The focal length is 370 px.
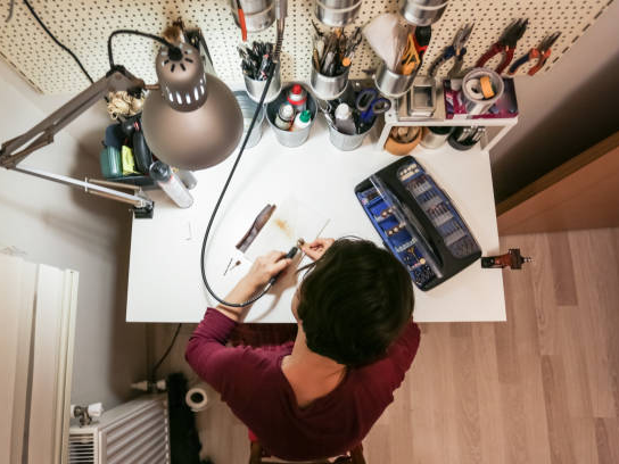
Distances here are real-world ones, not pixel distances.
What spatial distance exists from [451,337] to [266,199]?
119 centimetres

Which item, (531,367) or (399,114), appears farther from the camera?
(531,367)

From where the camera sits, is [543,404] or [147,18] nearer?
[147,18]

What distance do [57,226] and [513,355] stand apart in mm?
1947

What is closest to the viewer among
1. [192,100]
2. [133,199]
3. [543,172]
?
[192,100]

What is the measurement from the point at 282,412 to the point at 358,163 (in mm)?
736

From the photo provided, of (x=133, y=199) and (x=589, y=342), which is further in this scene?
(x=589, y=342)

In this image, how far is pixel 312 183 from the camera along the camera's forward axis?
1129 millimetres

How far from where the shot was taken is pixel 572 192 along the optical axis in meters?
1.27

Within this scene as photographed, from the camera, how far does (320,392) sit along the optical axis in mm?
799

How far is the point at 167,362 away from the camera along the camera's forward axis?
1736 mm

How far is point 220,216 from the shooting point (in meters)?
1.12

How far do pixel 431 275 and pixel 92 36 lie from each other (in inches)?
41.1

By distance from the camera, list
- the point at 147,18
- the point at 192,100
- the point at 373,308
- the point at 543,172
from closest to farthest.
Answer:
1. the point at 192,100
2. the point at 373,308
3. the point at 147,18
4. the point at 543,172

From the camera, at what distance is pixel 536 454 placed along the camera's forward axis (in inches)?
65.9

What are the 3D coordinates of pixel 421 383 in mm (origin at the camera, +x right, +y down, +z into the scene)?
(519, 706, 1712)

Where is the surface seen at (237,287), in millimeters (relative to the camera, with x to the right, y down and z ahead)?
(-202, 153, 1011)

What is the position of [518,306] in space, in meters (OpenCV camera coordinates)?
(1.00, 0.36, 1.78)

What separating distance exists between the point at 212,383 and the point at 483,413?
142 centimetres

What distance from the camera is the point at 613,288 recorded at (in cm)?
179

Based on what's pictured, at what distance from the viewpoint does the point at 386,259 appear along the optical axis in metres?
0.68

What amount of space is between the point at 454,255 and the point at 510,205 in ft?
1.88

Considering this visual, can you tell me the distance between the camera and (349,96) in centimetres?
104
